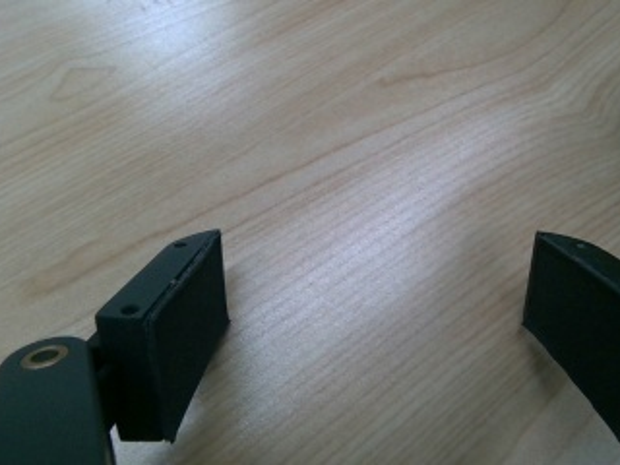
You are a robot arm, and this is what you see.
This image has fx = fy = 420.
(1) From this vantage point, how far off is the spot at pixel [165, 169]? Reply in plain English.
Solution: Close to 124 mm.
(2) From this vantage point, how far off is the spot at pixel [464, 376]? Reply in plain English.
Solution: Close to 99 mm.
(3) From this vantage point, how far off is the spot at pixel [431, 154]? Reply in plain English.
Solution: Close to 126 mm.
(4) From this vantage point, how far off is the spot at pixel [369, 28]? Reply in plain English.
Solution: Close to 148 mm.
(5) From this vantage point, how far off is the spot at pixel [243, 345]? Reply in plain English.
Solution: Close to 104 mm.
